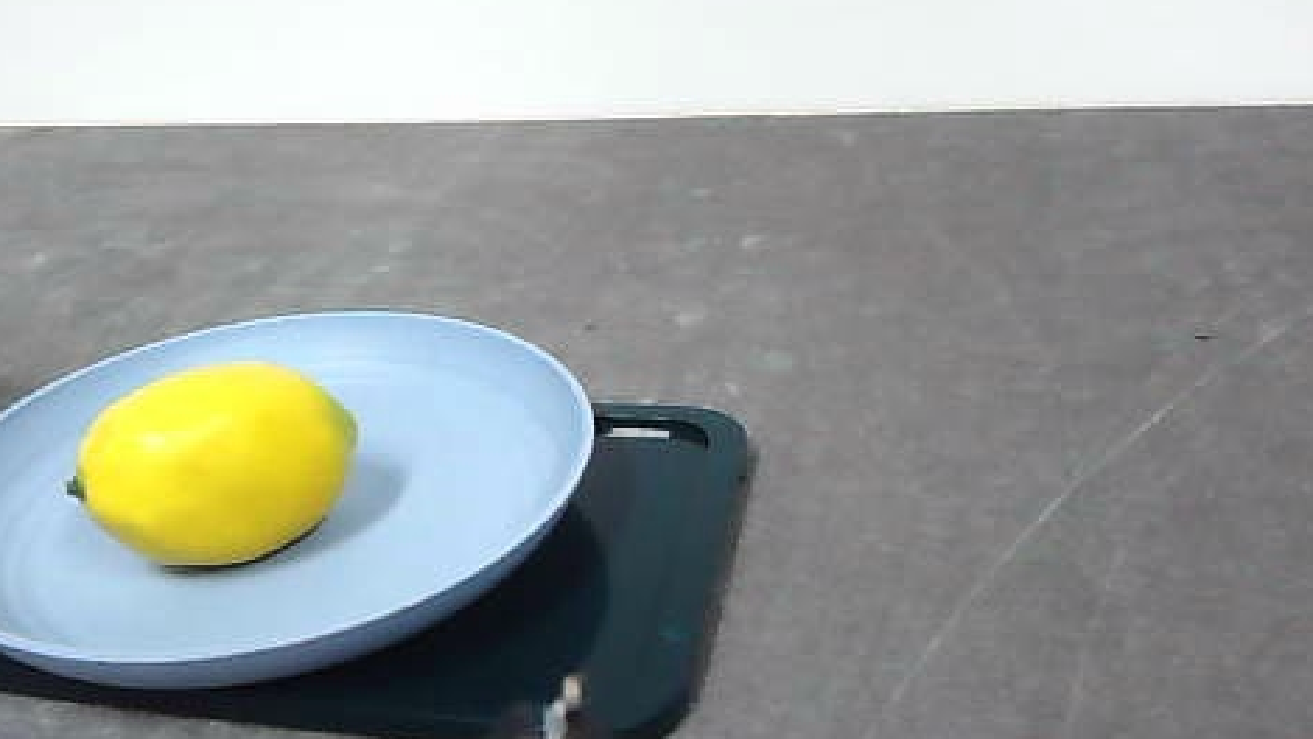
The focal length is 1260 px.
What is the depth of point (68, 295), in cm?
58.4
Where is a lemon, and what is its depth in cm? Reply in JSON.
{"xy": [208, 468], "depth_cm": 33.8}
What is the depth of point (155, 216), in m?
0.67
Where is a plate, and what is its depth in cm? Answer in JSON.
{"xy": [477, 426], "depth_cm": 41.1}
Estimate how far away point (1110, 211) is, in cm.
56.2
